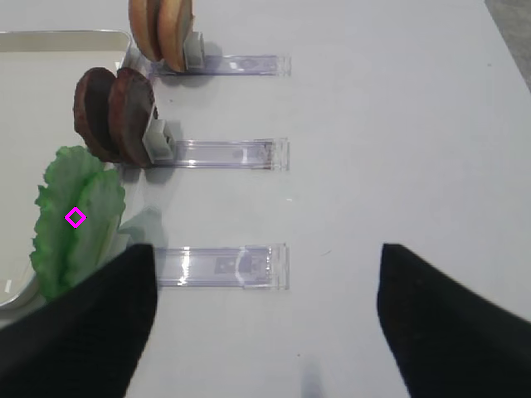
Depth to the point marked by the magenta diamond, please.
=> 256 millimeters.
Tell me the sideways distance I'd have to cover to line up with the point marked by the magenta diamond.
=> Left 119 millimeters.
